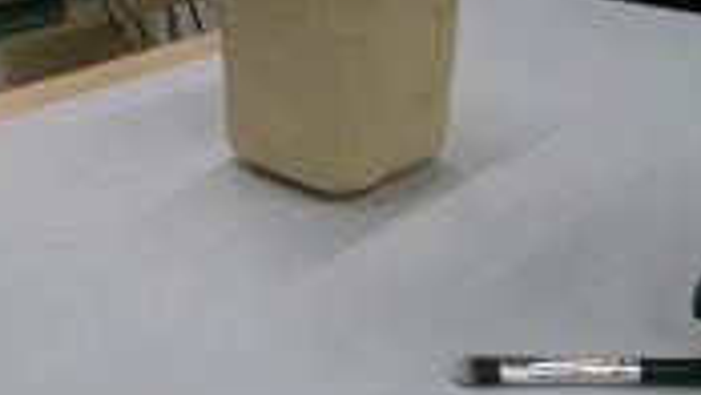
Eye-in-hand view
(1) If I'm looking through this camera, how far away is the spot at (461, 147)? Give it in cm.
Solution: 43.1 centimetres
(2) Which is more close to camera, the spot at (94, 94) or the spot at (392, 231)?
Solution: the spot at (392, 231)
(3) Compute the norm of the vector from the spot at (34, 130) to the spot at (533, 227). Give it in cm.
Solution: 25.4 centimetres
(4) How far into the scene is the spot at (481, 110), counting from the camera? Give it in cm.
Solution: 47.5 centimetres
